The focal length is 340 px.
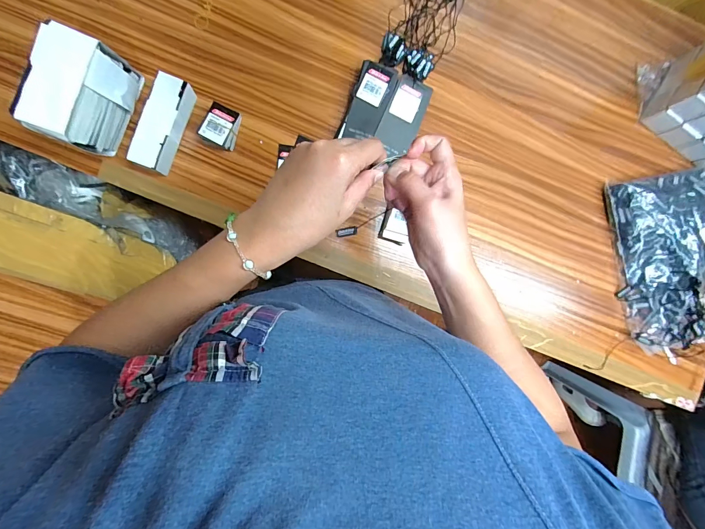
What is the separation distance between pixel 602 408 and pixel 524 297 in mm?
1085

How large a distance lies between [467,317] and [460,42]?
1.491ft

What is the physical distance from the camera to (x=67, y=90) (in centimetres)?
36.9

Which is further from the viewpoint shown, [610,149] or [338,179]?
[610,149]

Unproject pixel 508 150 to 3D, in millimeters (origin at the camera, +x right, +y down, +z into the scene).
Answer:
(247, -182, 543)

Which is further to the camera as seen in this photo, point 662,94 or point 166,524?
point 662,94

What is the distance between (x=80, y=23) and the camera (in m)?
0.462

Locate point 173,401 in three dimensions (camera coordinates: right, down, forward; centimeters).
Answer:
(-8.9, 6.8, 16.9)

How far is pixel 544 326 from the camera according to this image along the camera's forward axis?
1.816 ft

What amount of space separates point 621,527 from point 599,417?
1447mm

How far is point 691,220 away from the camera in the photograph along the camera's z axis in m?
0.517

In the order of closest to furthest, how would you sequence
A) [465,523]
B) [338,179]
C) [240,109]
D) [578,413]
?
1. [465,523]
2. [338,179]
3. [240,109]
4. [578,413]

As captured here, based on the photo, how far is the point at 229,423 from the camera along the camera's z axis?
6.47 inches

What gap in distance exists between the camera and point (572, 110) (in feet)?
1.822

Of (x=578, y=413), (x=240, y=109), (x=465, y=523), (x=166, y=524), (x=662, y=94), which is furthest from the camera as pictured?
(x=578, y=413)

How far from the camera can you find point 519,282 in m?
0.546

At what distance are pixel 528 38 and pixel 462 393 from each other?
0.594 meters

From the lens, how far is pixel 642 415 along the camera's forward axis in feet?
3.644

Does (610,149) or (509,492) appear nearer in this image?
(509,492)

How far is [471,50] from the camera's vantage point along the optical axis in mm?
534

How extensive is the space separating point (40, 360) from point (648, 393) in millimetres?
809

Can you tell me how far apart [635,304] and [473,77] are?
45.4cm

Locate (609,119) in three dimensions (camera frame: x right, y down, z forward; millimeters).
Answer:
(426, -240, 565)
